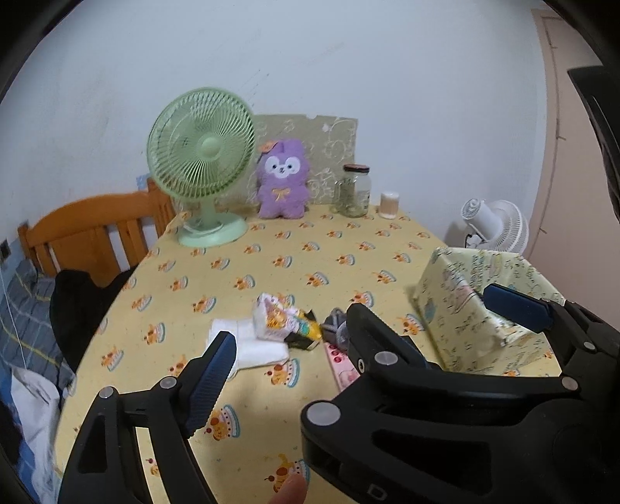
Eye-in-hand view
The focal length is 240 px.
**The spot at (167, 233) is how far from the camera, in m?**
It's 0.531 m away.

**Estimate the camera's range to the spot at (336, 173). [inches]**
Looks like 26.8 in.

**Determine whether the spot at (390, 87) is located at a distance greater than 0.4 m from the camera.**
Yes

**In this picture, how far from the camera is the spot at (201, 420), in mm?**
Roughly 69 mm from the viewpoint.

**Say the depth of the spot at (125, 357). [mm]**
223 mm from the camera.

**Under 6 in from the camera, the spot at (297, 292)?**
No

